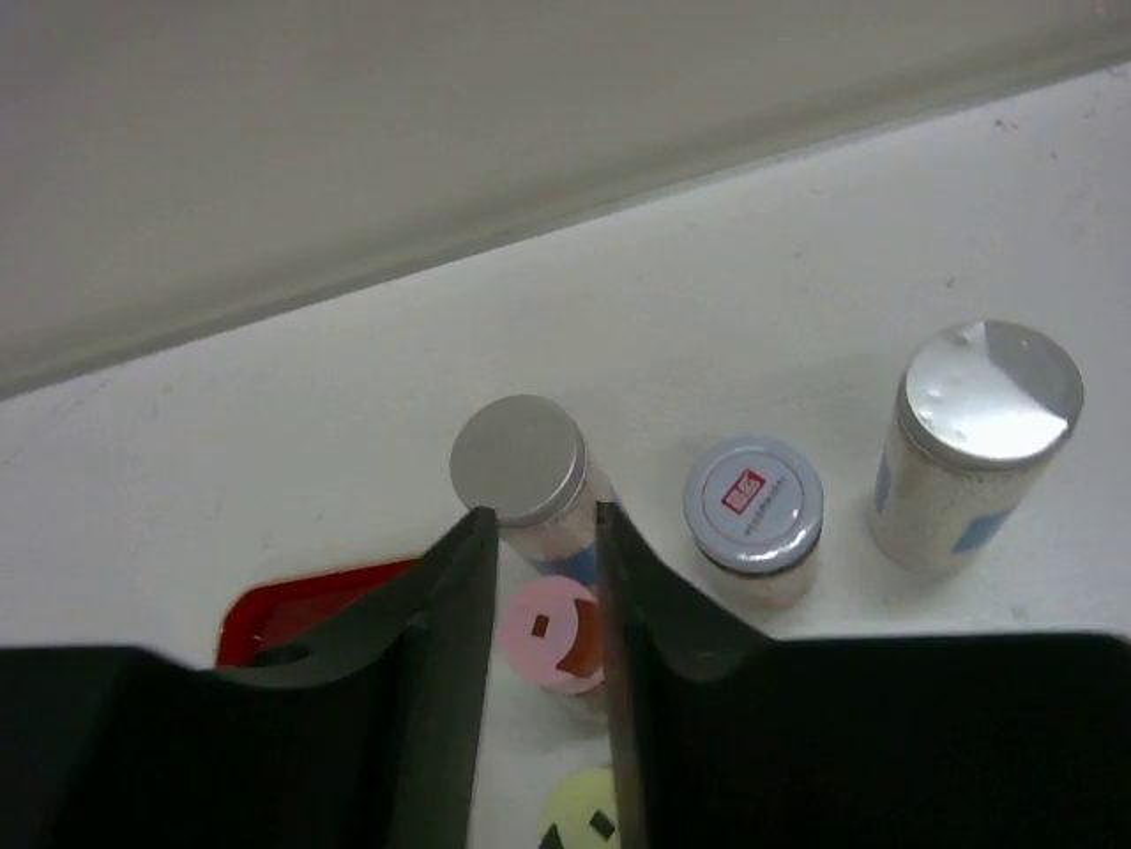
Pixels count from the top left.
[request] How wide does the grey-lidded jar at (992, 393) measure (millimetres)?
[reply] From the image, the width of the grey-lidded jar at (992, 393) is estimated at 61 millimeters.
